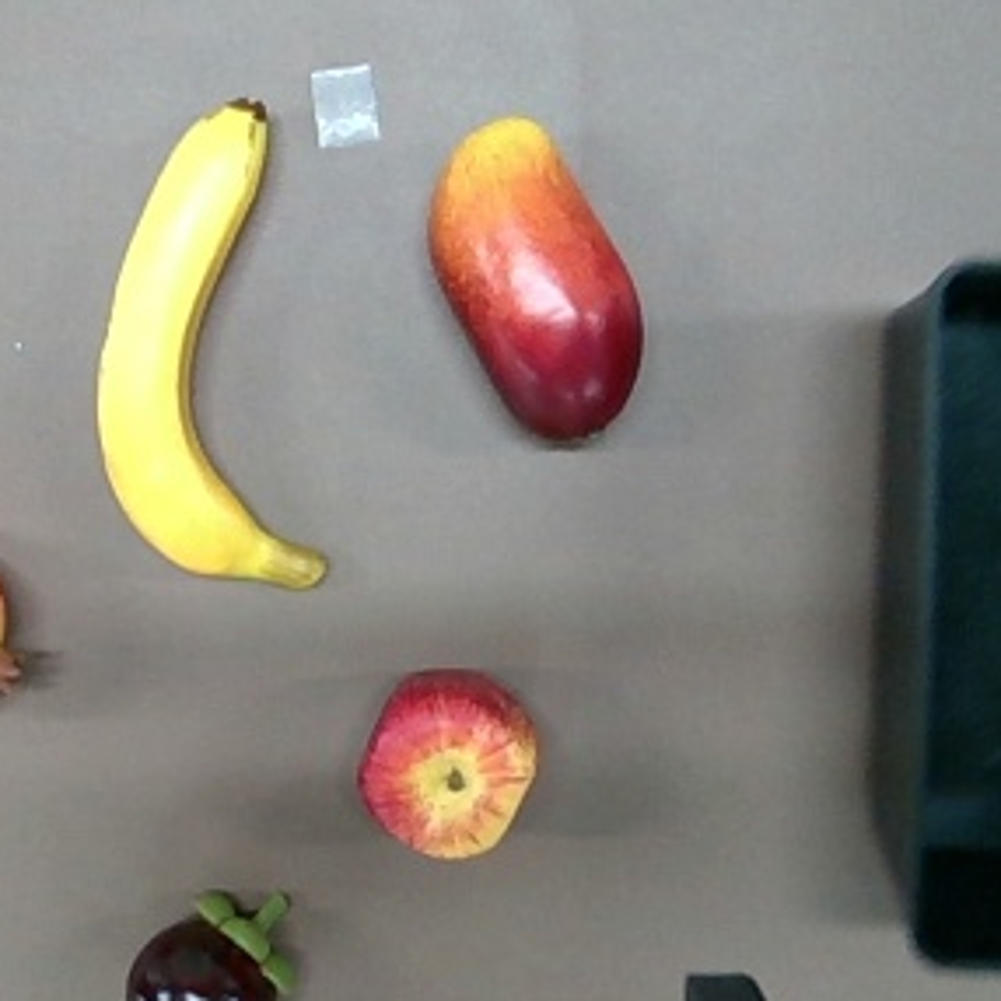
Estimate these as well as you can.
Along the camera's axes, how far is it from the small grey tape square located at x=341, y=89 to the banana located at x=176, y=498 in each of left/right, up/down and forward/back? Measure in cm. Positive means right and down and forward. (-6.3, 16.1, -0.7)
Would you say the apple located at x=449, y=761 is narrower than 4.3 centimeters? Yes or no? No
Which direction, right or left, gets the banana over to the apple? right
On the screen, which way vertically is the apple from the banana? Up or down? down
